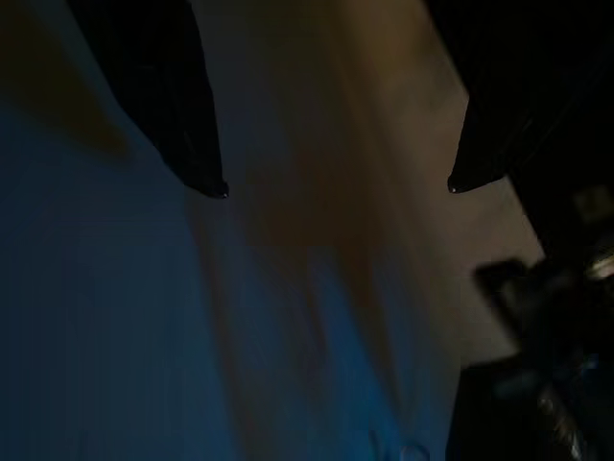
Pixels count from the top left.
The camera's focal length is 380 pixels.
Distance of the surface at 200,51 relative to the surface at 207,148?
=> 21 millimetres
Depth estimate for the surface at 207,148, please.
=> 91 millimetres
So is the surface at 111,38 further from the camera than 40 millimetres, would you say?
=> yes
quick q: the surface at 200,51 under 160 millimetres from the cam?
=> yes
How far from the camera would you say the surface at 467,183 is?
=> 102 millimetres
What's the camera depth reading for the surface at 188,168?
=> 90 millimetres
